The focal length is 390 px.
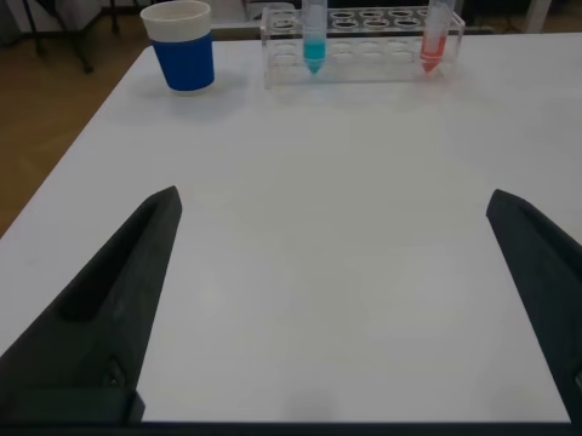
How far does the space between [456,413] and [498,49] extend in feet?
1.78

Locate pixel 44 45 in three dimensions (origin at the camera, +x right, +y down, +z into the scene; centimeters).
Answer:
(-166.4, -116.7, 267.4)

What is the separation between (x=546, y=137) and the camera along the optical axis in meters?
0.40

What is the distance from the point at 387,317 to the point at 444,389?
0.175 ft

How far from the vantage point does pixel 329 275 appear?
0.28m

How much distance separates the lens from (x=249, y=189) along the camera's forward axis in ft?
1.16

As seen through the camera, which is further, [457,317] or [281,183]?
[281,183]

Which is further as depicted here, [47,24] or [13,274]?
[47,24]

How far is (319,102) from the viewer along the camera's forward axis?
1.521 ft

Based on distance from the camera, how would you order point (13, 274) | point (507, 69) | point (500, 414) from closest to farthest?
point (500, 414), point (13, 274), point (507, 69)

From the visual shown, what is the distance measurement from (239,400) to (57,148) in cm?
186.1

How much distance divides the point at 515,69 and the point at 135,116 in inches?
19.34

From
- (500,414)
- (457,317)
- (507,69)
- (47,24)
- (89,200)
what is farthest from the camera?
(47,24)

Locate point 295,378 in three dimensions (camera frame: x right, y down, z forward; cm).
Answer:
(0.3, 9.4, 22.9)

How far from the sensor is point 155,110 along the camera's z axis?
1.513 ft

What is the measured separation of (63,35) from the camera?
2812mm

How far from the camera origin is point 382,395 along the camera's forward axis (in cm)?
22.0

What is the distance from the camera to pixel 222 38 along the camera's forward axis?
1.99 meters

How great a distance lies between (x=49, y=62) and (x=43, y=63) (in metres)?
0.03

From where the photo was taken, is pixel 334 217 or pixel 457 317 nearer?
pixel 457 317

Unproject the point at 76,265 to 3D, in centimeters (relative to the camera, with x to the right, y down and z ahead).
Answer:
(-16.1, 3.6, 30.0)

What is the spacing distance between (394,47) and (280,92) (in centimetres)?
18.4

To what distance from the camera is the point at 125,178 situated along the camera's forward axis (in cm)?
37.1
